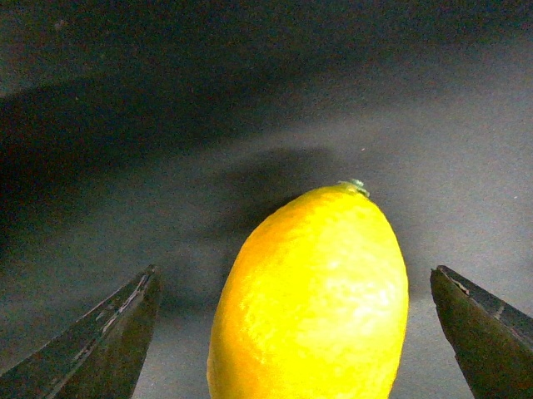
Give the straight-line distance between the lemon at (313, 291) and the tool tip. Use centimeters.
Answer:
2.4 centimeters
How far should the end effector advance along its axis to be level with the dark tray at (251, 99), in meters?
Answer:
0.049 meters
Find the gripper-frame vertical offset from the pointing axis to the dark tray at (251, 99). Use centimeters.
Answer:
Up: 4.2 centimeters
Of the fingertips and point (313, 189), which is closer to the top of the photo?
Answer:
Point (313, 189)
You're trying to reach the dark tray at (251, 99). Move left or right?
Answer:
Left
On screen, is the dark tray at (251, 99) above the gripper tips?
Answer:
Yes
